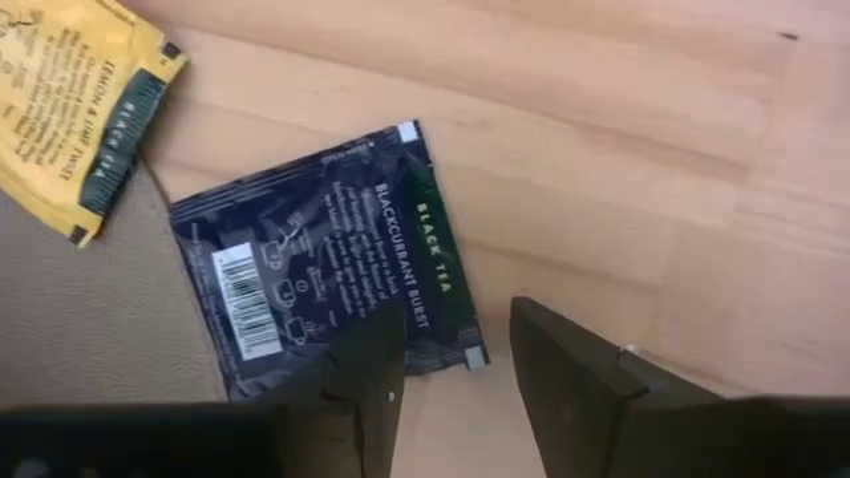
Q1. In an image editor, if I drag the gripper horizontally until it overlaps the yellow tea packet near <89, 61>, which direction, left or right, do I drag?
A. right
B. left
A1. B.

Q2. Wedging a spacer between the dark blue tea packet near <316, 239> and the yellow tea packet near <89, 61>, should it be placed just left or right of the dark blue tea packet near <316, 239> in the image?
A. right
B. left
A2. B.

